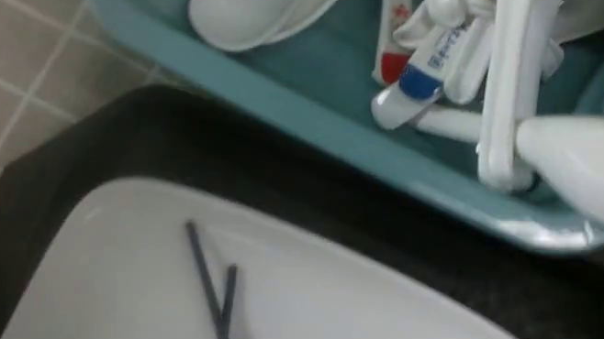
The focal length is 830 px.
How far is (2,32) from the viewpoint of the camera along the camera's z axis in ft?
1.38

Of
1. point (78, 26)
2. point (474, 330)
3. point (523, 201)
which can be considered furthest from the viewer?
point (78, 26)

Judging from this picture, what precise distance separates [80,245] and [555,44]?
0.767ft

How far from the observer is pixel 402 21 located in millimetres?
378

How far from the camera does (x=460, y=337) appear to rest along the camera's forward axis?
1.186ft

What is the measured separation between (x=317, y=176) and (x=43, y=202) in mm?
123

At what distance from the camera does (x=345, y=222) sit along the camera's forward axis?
0.38 meters

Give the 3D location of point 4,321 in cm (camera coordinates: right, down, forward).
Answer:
(-13.5, 6.9, 38.1)

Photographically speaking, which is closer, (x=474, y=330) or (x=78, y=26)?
(x=474, y=330)

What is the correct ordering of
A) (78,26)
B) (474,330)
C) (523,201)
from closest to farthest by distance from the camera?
(523,201) → (474,330) → (78,26)

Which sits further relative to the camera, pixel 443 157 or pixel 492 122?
pixel 443 157

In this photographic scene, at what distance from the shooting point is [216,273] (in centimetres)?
38.2

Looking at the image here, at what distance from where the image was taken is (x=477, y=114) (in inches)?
13.94

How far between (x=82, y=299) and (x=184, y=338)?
5.2 cm

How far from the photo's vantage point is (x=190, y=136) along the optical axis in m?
0.40

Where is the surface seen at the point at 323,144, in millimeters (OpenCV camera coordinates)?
(8, -9, 302)

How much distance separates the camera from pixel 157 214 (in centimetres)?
38.4

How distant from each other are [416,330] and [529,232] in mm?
96

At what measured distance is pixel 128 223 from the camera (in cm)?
38.7

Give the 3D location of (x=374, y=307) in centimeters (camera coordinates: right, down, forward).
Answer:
(3.2, 6.2, 36.9)

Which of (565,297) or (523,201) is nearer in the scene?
(523,201)

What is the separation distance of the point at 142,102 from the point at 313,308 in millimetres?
125

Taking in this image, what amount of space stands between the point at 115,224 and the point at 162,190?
0.03 meters
